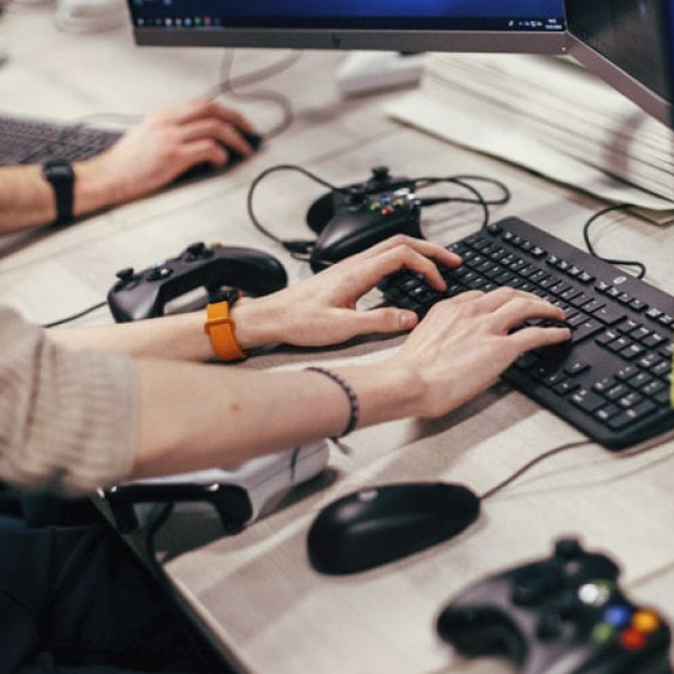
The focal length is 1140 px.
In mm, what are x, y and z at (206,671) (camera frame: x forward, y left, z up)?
(1063, 123, -314)

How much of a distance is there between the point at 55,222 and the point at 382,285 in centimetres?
54

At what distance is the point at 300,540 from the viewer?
0.85 meters

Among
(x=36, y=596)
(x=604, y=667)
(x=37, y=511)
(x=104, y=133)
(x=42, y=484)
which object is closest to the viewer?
(x=604, y=667)

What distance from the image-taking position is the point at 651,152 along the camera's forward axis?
1214 millimetres

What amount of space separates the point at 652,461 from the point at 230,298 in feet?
1.47

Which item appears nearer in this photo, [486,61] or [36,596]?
[36,596]

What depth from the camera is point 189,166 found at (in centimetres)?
149

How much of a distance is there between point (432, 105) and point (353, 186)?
0.30 m

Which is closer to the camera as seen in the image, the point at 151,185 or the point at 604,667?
the point at 604,667

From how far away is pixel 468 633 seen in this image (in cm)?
72

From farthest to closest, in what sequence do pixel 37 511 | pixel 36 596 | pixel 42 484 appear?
pixel 37 511
pixel 36 596
pixel 42 484

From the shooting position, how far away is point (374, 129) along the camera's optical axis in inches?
60.4

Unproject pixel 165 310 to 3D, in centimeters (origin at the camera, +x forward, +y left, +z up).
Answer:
(121, 18, 3)

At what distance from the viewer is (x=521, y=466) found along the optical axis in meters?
0.89

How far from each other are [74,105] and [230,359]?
865 mm

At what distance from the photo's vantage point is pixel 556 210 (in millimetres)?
1240

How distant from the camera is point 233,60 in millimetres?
1854

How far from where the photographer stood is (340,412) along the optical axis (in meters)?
0.90

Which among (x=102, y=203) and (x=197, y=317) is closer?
(x=197, y=317)

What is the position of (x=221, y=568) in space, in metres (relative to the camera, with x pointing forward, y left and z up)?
(0.84, 0.09, -0.17)

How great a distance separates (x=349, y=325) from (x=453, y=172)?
38cm

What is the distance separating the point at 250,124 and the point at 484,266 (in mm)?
593
